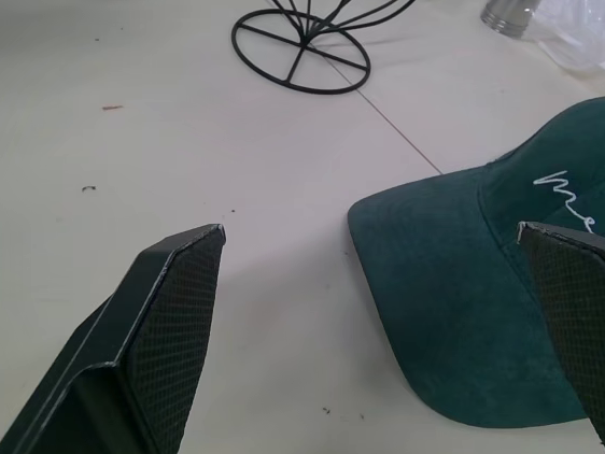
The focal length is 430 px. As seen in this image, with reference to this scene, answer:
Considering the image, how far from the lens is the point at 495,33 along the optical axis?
546 millimetres

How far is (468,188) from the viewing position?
26.0cm

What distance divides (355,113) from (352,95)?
0.026 metres

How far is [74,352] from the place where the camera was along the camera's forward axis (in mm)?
60

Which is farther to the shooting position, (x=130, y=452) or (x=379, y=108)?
(x=379, y=108)

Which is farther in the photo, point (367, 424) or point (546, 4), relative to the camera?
point (546, 4)

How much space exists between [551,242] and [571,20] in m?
0.552

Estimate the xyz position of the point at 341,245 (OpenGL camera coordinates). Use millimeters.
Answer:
(24, -11, -260)

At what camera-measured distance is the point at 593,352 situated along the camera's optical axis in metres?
0.073

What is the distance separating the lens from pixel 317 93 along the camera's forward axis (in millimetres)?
350

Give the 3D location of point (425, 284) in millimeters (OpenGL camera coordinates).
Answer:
(65, -30, -222)

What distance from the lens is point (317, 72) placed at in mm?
372

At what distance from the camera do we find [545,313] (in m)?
0.091

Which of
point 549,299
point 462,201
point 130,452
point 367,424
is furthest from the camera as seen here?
point 462,201

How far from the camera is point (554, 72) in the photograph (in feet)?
1.720

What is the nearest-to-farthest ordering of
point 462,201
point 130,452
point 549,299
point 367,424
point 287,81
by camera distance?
point 130,452, point 549,299, point 367,424, point 462,201, point 287,81

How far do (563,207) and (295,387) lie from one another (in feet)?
0.518

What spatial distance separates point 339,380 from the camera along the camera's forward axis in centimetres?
20.4

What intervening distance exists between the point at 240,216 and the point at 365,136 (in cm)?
13.7

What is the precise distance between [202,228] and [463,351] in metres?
0.160

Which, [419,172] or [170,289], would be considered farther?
[419,172]

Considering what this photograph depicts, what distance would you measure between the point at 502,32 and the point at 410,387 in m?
0.509

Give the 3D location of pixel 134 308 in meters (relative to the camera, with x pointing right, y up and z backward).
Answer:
(-0.025, -0.012, -0.065)
